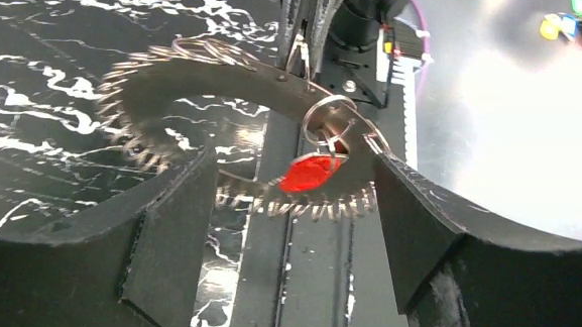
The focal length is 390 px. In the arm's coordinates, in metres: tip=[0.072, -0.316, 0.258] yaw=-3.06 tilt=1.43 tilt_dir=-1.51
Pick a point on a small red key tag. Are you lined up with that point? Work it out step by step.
Small red key tag: pixel (308, 172)
Spot straight below the gripper: (280, 203)
Error right in the picture ≈ 0.009 m
Error up in the picture ≈ 0.006 m
Picture right, in the arm's axes = (cos(yaw), sin(yaw)) = (cos(-3.06), sin(-3.06)) = (-0.997, -0.082)
Picture up, in the arm's axes = (-sin(yaw), cos(yaw)) = (0.082, -0.997)
Move = error right * picture right + error up * picture up = 0.009 * (-0.997, -0.082) + 0.006 * (0.082, -0.997) = (-0.008, -0.007) m
Goal = tip + move = (0.072, -0.316) + (-0.008, -0.007) = (0.064, -0.323) m
Distance to move = sqrt((-0.008)^2 + (-0.007)^2) = 0.011 m
Lined up (within 0.02 m)? 0.011 < 0.02, so yes
